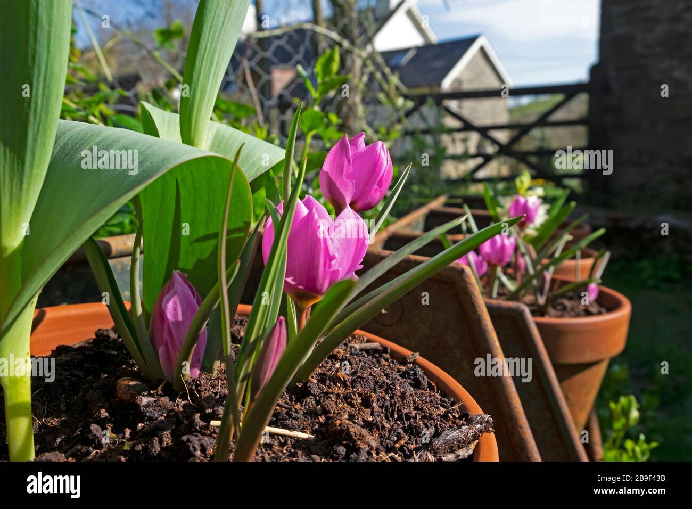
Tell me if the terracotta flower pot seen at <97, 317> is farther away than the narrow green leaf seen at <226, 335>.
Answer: yes
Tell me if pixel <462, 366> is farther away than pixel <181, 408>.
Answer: yes
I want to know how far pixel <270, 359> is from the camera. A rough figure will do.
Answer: 292 mm
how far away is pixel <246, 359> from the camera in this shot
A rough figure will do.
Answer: 304 mm
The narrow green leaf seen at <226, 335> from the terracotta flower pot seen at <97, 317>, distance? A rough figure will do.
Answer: 147 mm
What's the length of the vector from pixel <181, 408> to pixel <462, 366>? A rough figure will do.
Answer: 179 mm
